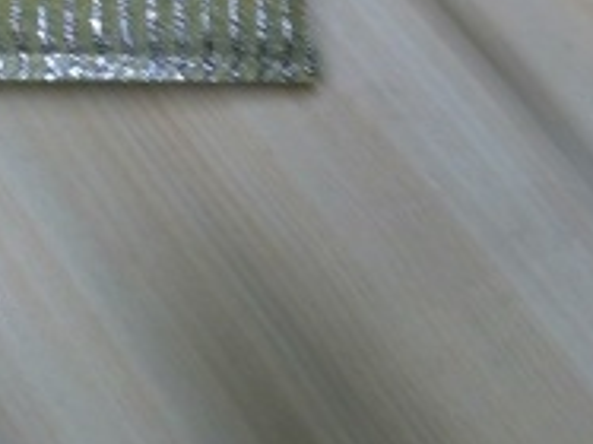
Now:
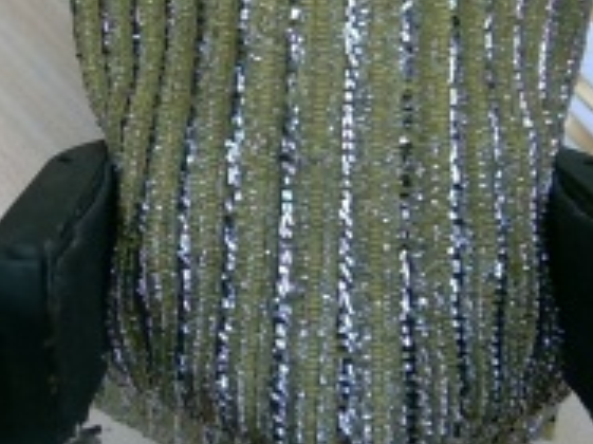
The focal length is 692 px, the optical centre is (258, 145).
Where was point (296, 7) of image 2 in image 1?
out of view
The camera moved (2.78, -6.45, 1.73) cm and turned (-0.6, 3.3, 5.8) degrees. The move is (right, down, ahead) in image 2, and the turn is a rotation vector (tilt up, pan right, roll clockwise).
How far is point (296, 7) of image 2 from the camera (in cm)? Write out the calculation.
Match in image 1: out of view, so can't triangulate
Depth ≈ 7.5 cm
